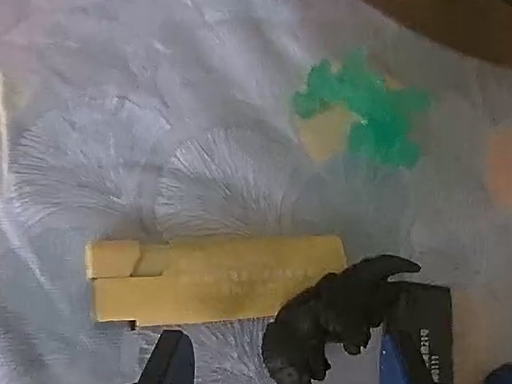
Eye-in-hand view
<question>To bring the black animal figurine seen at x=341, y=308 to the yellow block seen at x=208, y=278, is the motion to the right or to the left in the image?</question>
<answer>left</answer>
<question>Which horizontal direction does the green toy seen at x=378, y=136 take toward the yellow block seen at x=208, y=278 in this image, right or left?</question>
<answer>left</answer>
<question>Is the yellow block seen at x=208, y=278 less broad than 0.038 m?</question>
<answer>Yep</answer>
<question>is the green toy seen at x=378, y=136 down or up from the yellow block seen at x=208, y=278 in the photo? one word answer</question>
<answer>up</answer>
